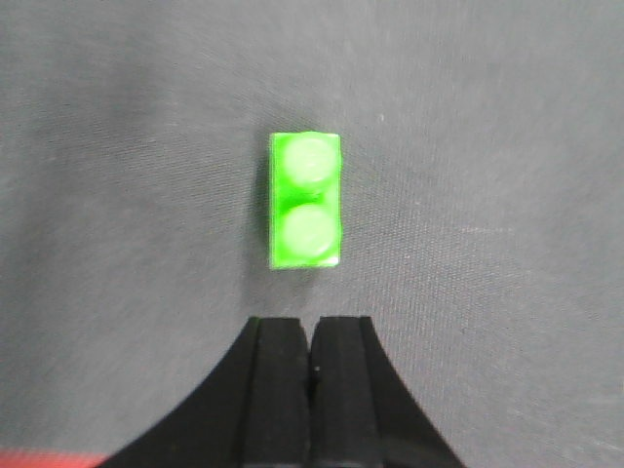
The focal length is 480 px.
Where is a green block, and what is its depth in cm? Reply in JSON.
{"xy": [307, 200], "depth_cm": 22.3}
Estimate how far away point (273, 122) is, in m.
0.264
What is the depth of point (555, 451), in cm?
27.8
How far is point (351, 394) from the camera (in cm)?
8.0
